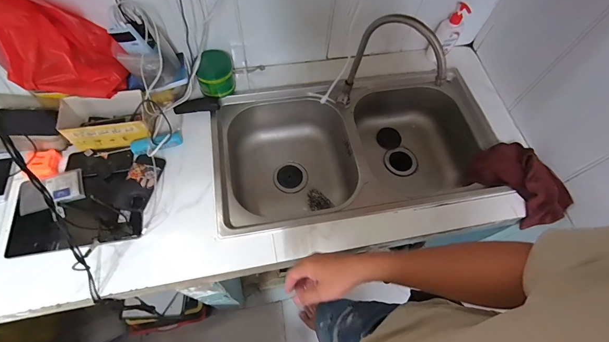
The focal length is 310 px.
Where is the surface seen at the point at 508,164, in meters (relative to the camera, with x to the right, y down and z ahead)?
(0.503, -0.015, 0.775)

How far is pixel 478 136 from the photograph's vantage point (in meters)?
0.862

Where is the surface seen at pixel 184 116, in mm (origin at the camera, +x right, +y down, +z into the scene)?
(-333, -151, 861)

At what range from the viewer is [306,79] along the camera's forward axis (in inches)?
37.61

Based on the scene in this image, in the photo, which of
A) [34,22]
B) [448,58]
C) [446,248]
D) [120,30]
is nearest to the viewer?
[446,248]

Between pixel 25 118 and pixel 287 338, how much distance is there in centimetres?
115.5

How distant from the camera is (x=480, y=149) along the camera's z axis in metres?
0.854

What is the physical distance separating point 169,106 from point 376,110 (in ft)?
2.258

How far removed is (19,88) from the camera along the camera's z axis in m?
0.711

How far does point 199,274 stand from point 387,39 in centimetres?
81.1

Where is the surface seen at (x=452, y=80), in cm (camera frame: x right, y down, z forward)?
(44.2, -27.0, 93.3)

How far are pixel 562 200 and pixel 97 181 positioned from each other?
1.082 metres

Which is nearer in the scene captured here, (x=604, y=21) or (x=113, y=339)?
(x=604, y=21)

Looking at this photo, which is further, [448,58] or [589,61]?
[448,58]

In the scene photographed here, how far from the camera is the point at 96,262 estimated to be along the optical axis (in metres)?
0.654

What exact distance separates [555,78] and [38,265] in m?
1.300

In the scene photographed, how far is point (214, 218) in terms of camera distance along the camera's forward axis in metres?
0.719

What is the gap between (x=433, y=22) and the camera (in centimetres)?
86.7

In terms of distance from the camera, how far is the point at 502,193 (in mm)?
757

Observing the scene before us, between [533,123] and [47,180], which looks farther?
[533,123]

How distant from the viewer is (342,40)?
0.877 m

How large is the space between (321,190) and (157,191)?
449 millimetres

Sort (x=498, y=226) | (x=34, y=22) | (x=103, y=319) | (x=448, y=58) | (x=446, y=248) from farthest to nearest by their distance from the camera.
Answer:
(x=103, y=319), (x=448, y=58), (x=498, y=226), (x=34, y=22), (x=446, y=248)
